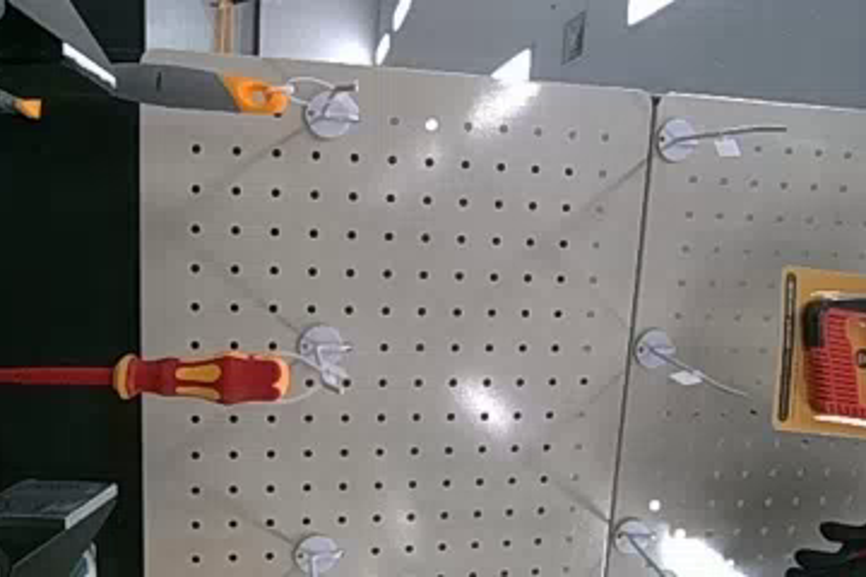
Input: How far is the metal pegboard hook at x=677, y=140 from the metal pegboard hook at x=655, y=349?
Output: ~176 millimetres
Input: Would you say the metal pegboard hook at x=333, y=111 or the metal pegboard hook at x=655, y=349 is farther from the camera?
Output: the metal pegboard hook at x=655, y=349
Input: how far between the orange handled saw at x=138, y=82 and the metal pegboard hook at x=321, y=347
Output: ~216 millimetres
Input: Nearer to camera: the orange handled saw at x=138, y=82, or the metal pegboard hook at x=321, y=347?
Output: the orange handled saw
